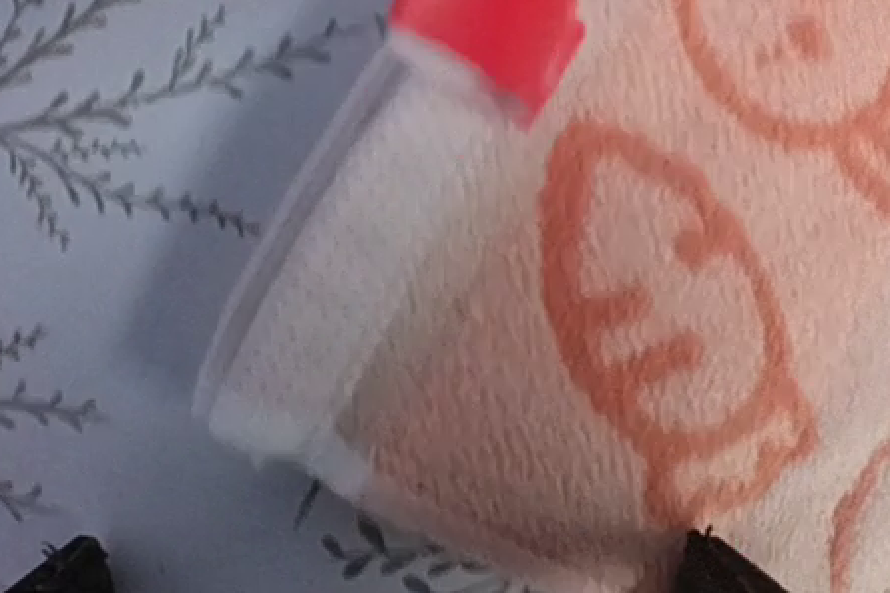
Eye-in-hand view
hand move to the towel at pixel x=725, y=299	1.9 inches right, 1.6 inches up, 0.6 inches forward
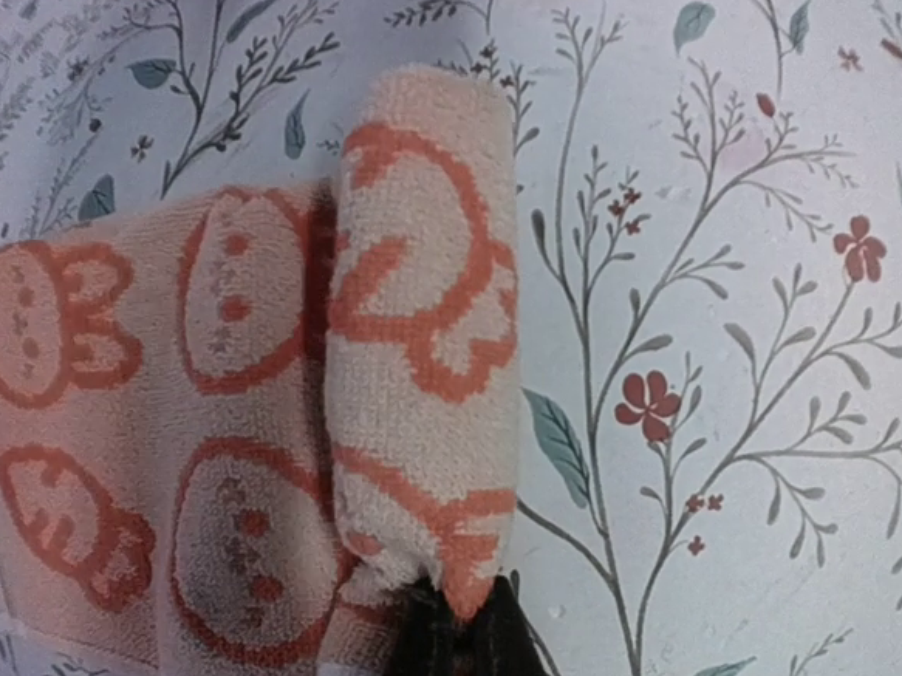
hand move to the peach-orange towel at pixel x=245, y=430	1.9 inches left, 0.9 inches up, 0.9 inches forward
